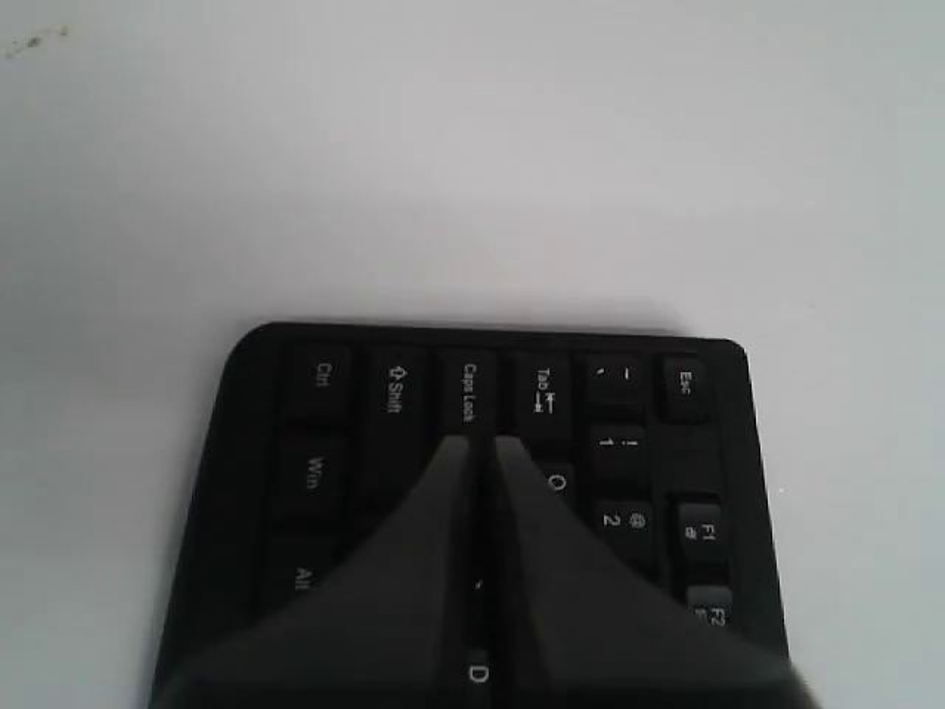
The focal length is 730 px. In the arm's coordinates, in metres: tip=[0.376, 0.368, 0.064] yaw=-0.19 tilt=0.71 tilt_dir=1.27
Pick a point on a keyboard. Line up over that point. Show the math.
Keyboard: pixel (635, 424)
Going straight down, the gripper lands at: (444, 551)
Error right in the image ~ 0.047 m
Error up in the image ~ 0.030 m
Image right, in the arm's axes = (cos(yaw), sin(yaw)) = (cos(-0.19), sin(-0.19)) = (0.982, -0.189)
Image up, in the arm's axes = (-sin(yaw), cos(yaw)) = (0.189, 0.982)
Move = error right * image right + error up * image up = 0.047 * (0.982, -0.189) + 0.030 * (0.189, 0.982) = (0.052, 0.021) m
Goal = tip + move = (0.376, 0.368) + (0.052, 0.021) = (0.428, 0.389) m
Distance to move = sqrt(0.052**2 + 0.021**2) = 0.056 m
Lined up before moving (within 0.02 m)? 0.056 >= 0.02, so no
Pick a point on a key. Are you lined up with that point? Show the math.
Key: pixel (467, 370)
Going straight down, the gripper lands at: (444, 551)
Error right in the image ~ 0.004 m
Error up in the image ~ 0.044 m
Image right, in the arm's axes = (cos(yaw), sin(yaw)) = (cos(-0.19), sin(-0.19)) = (0.982, -0.189)
Image up, in the arm's axes = (-sin(yaw), cos(yaw)) = (0.189, 0.982)
Move = error right * image right + error up * image up = 0.004 * (0.982, -0.189) + 0.044 * (0.189, 0.982) = (0.012, 0.042) m
Goal = tip + move = (0.376, 0.368) + (0.012, 0.042) = (0.388, 0.410) m
Distance to move = sqrt(0.012**2 + 0.042**2) = 0.044 m
Lined up (within 0.02 m)? 0.044 >= 0.02, so no
